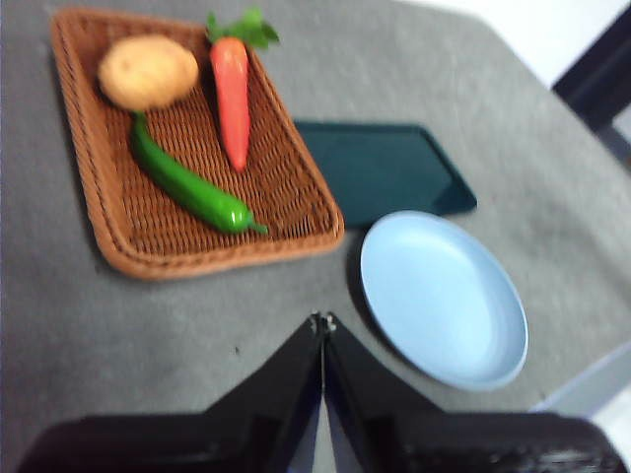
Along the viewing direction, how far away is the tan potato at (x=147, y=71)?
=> about 400 millimetres
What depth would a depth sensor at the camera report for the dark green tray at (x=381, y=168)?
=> about 553 millimetres
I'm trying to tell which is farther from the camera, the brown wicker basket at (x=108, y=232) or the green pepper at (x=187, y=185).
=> the green pepper
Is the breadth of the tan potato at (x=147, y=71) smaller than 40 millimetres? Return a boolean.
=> false
